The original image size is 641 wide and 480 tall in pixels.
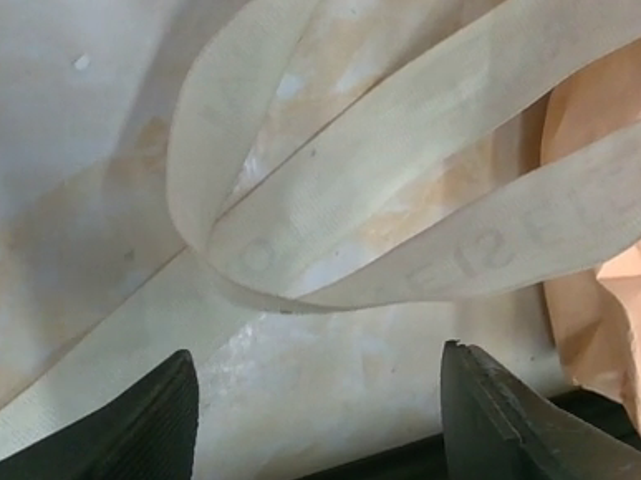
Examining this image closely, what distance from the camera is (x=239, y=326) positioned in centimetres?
17.1

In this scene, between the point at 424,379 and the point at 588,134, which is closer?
the point at 588,134

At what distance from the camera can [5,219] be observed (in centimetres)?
13.8

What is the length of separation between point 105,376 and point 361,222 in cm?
7.2

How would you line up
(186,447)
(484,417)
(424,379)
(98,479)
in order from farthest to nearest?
1. (424,379)
2. (186,447)
3. (484,417)
4. (98,479)

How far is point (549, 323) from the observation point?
0.23 metres

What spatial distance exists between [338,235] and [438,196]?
3.1cm

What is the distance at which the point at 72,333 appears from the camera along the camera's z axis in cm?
15.1

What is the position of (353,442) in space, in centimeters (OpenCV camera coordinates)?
(0.9, 5.7, 20.0)

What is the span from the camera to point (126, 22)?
0.461ft

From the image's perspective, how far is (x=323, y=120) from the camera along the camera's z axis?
168 mm

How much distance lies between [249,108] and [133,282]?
0.04m

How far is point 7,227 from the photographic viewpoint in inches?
5.47

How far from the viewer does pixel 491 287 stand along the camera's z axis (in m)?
0.14

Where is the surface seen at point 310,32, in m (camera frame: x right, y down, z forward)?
(-0.002, -0.046, 0.161)

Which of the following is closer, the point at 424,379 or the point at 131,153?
the point at 131,153

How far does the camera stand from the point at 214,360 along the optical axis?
0.558ft

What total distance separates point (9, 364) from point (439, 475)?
4.67 inches

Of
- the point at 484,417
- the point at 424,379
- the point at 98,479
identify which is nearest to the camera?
the point at 98,479

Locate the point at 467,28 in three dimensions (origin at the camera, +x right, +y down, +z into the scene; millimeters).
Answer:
(35, -50, 172)

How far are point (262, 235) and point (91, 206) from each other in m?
0.04

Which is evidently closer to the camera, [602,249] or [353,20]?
[602,249]

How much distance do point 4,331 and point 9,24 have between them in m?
0.06
